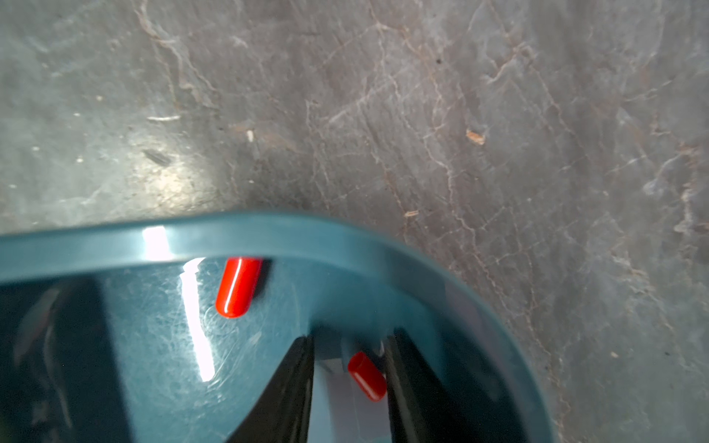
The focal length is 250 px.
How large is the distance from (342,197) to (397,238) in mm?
28

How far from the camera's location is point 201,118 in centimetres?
9.3

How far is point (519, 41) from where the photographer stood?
0.324 ft

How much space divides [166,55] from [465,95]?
11.4 centimetres

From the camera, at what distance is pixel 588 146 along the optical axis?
10.6cm

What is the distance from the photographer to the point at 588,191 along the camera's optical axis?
0.108 meters

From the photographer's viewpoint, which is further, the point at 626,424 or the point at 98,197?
the point at 626,424

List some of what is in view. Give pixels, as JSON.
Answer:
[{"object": "shallow teal plastic storage box", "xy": [269, 233]}]

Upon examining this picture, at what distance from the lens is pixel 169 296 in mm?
96

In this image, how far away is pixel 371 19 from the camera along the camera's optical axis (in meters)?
0.094

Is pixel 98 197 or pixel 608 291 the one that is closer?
pixel 98 197

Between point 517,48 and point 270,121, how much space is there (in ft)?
0.334

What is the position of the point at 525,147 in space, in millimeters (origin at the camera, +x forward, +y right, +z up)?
(104, 74, 26)

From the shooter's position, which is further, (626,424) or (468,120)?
(626,424)

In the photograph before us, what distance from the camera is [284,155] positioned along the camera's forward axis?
97 mm

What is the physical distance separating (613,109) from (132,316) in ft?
0.694

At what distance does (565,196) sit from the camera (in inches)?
4.24

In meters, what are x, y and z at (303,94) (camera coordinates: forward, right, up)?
(0.095, -0.017, 0.043)
